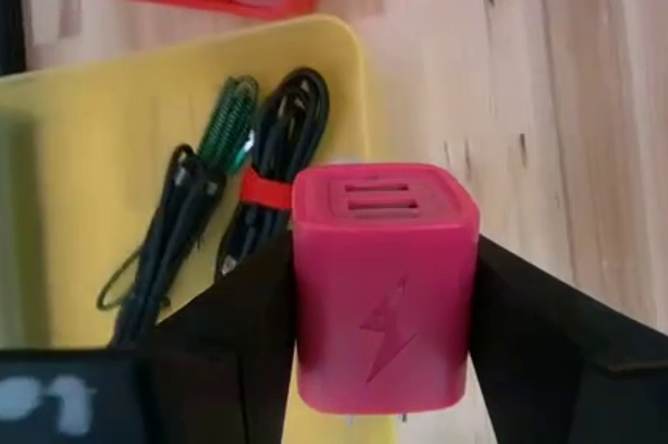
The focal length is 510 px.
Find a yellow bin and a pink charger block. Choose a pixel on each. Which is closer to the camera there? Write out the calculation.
Yellow bin: at (48, 142), depth ≈ 33.0 cm
Pink charger block: at (384, 216), depth ≈ 8.5 cm
Compare the depths: 8.5 < 33.0
Closer to the camera: pink charger block
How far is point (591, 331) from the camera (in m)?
0.064
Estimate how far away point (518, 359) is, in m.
0.079
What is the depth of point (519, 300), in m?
0.077
